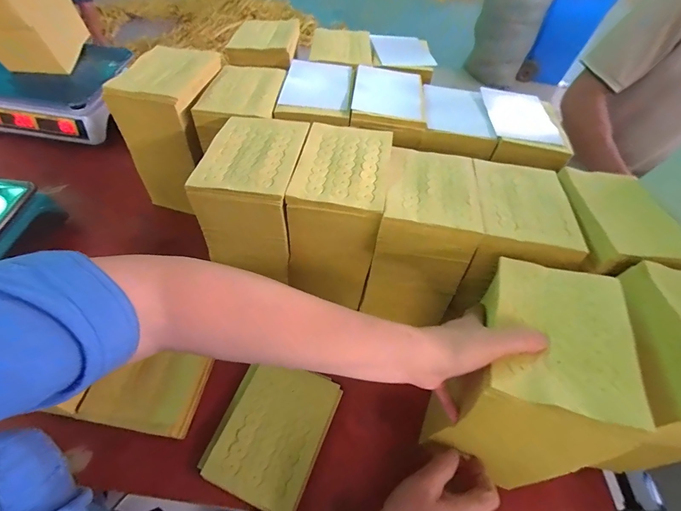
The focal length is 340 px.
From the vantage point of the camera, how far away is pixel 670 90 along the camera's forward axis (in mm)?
746

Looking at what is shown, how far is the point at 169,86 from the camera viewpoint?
0.505 meters

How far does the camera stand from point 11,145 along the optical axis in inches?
27.17

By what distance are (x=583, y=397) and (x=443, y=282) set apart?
0.200m

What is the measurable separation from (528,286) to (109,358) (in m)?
0.374

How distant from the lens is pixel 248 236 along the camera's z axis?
45.0 cm

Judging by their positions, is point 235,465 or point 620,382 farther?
point 235,465

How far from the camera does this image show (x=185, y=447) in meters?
0.425

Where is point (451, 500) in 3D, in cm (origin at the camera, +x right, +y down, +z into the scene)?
(11.4, 25.0, 34.5)

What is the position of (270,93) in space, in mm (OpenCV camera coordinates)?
(-108, -253, 525)

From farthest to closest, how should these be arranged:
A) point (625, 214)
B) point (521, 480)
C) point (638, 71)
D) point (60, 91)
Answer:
point (638, 71), point (60, 91), point (625, 214), point (521, 480)

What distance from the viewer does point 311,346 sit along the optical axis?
0.919ft

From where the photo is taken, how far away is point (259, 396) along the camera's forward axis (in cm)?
45.2

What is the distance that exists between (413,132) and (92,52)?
69.4cm

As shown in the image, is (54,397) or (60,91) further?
(60,91)

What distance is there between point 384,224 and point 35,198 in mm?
540

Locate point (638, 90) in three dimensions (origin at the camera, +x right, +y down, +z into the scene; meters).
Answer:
(0.675, -0.373, 0.762)

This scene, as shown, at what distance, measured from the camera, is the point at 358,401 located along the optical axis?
472 mm

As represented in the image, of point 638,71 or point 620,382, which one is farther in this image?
point 638,71

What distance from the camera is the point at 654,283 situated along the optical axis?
0.359 metres

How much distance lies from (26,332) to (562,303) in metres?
0.425

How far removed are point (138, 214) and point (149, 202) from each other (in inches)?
1.38

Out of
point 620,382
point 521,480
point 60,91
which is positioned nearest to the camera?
point 620,382
